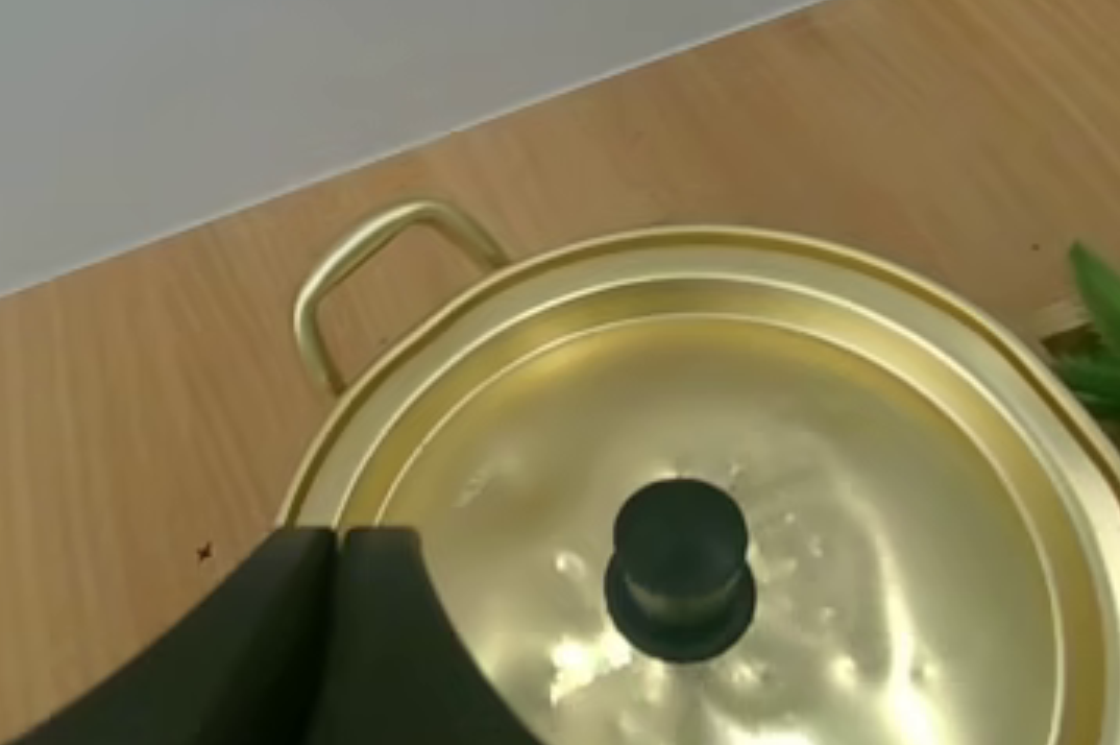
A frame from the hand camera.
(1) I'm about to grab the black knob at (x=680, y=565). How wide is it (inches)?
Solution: Roughly 1.1 in.
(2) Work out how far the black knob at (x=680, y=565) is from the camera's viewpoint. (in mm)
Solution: Roughly 220 mm.
